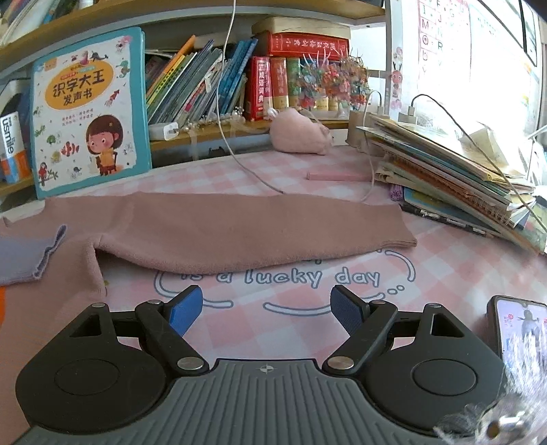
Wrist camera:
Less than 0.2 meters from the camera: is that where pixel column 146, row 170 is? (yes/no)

No.

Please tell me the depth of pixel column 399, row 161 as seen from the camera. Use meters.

Around 0.329 meters.

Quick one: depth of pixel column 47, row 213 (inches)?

Around 10.3 inches.

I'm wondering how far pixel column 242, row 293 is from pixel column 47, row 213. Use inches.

Around 12.1 inches.

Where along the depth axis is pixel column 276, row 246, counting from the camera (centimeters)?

Around 21.2 centimeters.

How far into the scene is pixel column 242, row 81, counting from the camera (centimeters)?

Around 45.8 centimeters.

